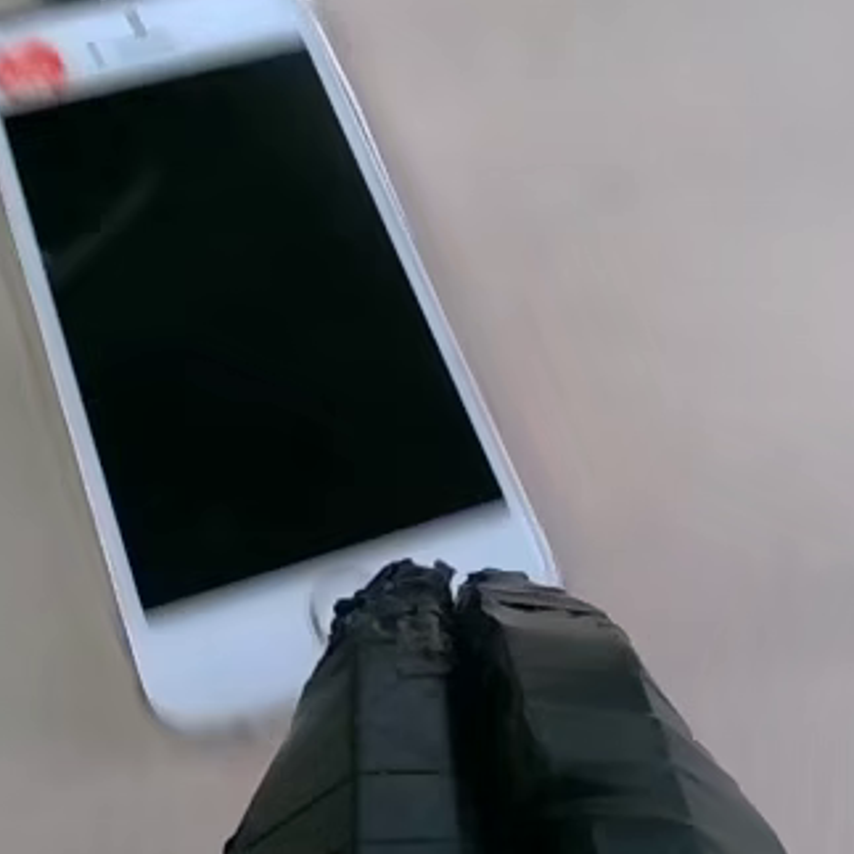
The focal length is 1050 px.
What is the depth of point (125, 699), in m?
0.14
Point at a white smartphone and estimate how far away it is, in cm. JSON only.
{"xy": [199, 165], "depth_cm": 15.7}
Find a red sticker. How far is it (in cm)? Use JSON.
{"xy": [27, 67], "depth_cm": 16.1}
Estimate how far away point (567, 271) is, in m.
0.16
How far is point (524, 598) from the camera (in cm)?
8.4
